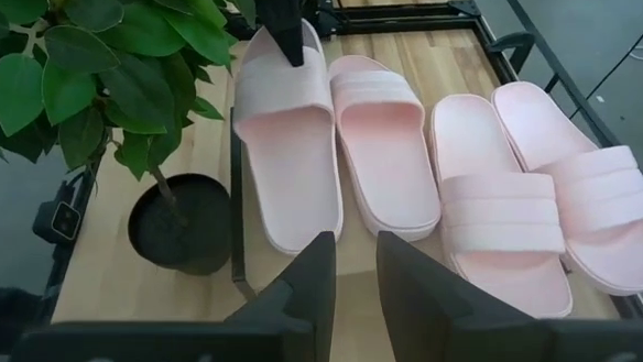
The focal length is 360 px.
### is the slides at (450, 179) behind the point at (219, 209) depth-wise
no

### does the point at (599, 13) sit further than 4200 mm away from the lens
no

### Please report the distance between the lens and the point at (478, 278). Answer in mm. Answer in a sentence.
The estimated depth of the point at (478, 278) from the camera is 302 mm.

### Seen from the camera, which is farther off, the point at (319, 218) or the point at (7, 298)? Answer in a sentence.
Of the pair the point at (319, 218) and the point at (7, 298), the one farther out is the point at (7, 298).

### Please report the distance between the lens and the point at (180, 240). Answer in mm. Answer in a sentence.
Relative to the camera, the point at (180, 240) sits at a depth of 419 mm.

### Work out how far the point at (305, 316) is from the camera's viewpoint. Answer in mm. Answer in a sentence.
The estimated depth of the point at (305, 316) from the camera is 60 mm.

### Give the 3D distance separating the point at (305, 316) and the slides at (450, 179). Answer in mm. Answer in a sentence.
Taking depth into account, the point at (305, 316) and the slides at (450, 179) are 300 mm apart.

